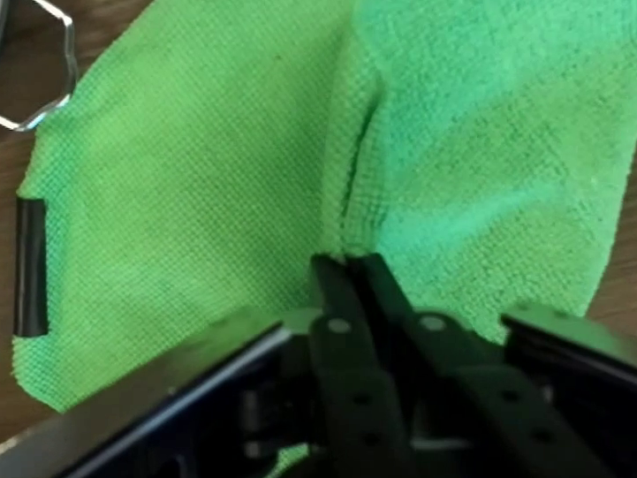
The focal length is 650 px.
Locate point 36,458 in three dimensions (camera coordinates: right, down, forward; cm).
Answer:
(-3.8, 3.0, 8.5)

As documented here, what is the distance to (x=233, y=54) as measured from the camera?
198 millimetres

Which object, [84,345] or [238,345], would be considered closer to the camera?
[238,345]

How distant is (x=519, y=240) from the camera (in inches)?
7.83

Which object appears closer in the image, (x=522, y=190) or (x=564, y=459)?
(x=564, y=459)

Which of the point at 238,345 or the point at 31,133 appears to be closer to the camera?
the point at 238,345

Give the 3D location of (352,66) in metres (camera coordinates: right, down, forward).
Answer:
(0.008, -0.045, 0.169)

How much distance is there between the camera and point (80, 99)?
201 mm

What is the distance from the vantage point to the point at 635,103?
0.20 metres

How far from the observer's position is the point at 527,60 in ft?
0.62

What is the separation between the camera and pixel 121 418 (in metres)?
0.09

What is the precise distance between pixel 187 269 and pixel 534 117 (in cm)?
11.4

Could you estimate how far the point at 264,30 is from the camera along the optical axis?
0.20 m

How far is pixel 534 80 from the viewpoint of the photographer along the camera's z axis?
0.19m

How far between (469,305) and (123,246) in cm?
11.1

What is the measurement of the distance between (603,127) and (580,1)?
0.120 feet

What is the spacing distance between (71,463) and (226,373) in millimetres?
31
